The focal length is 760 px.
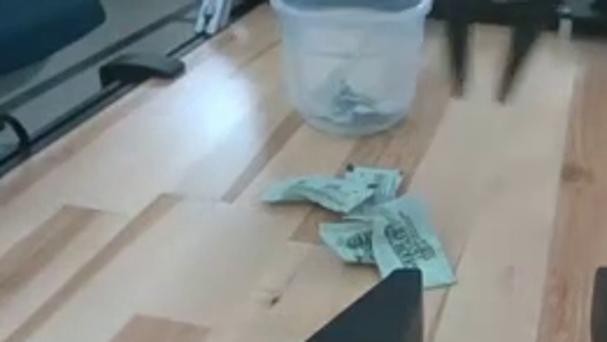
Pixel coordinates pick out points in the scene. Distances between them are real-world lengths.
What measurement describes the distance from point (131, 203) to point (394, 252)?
155mm

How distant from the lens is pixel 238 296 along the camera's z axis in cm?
35.6

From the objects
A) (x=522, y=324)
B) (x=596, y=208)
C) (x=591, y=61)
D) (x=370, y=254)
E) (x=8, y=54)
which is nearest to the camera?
(x=522, y=324)

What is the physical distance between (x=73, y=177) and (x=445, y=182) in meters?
0.216

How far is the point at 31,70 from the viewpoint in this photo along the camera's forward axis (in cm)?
161.0

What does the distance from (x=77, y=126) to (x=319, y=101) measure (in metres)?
0.162

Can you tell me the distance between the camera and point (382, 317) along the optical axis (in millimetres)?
86

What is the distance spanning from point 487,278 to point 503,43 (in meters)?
0.353

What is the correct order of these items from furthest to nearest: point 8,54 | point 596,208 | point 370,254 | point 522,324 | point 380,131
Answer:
1. point 8,54
2. point 380,131
3. point 596,208
4. point 370,254
5. point 522,324

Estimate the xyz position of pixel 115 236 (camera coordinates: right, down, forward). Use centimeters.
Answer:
(-9.3, 3.3, 40.7)

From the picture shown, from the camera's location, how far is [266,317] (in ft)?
1.120

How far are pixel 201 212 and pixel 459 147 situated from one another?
0.551ft

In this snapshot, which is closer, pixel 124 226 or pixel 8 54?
pixel 124 226

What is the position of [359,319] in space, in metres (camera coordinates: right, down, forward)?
(0.007, 0.017, 0.086)

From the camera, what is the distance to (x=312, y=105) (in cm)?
50.1

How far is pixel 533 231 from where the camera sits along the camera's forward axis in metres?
0.389

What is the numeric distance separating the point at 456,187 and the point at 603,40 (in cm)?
31.3

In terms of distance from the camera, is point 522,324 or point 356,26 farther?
point 356,26

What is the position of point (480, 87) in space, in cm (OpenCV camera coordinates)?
(13.7, -6.4, 56.8)

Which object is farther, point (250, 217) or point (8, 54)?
point (8, 54)

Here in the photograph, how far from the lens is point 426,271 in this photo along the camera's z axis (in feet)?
1.179

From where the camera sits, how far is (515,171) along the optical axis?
450 millimetres

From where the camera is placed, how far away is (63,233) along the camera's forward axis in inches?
16.22
